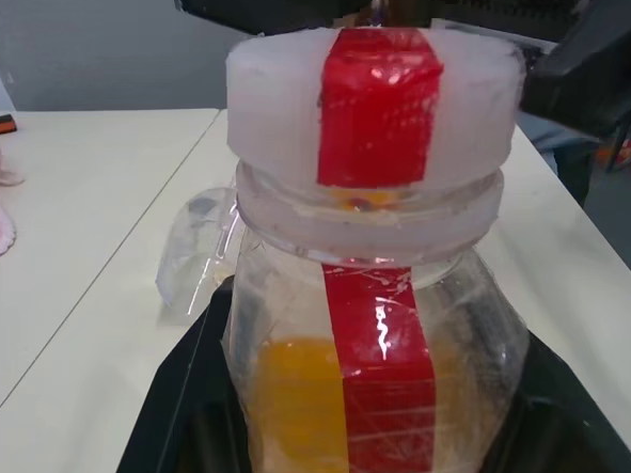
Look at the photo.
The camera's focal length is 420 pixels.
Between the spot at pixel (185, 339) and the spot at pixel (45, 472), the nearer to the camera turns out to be the spot at pixel (185, 339).
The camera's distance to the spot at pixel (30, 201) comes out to 43.0 cm.
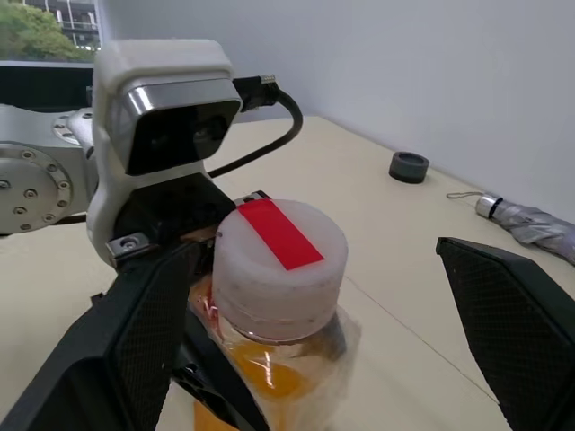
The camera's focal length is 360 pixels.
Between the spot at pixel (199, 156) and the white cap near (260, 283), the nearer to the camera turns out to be the white cap near (260, 283).
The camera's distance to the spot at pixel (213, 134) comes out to 14.1 cm.
